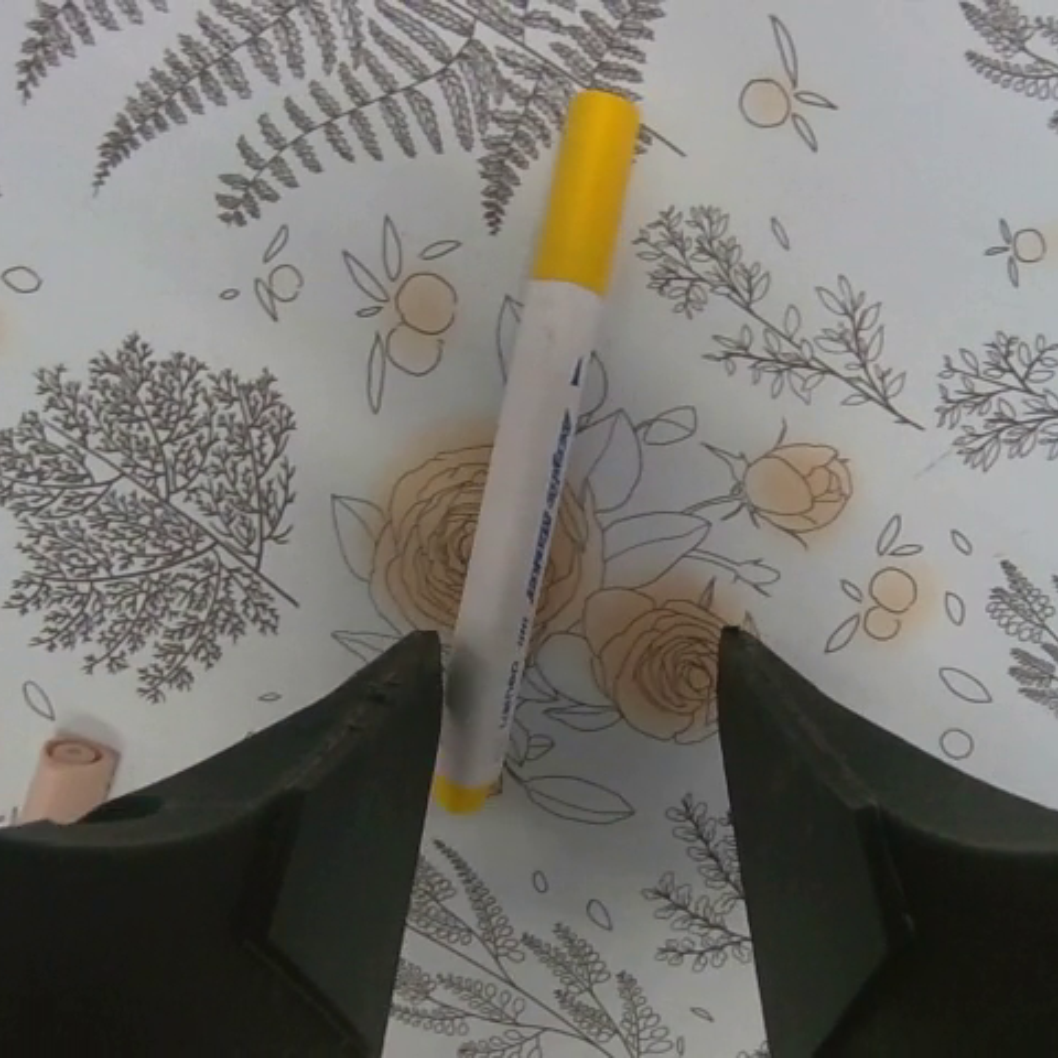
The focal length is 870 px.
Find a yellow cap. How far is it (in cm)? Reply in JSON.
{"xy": [594, 159], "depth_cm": 13.9}
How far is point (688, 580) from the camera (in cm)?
15.6
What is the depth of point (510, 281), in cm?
14.8
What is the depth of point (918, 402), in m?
0.152
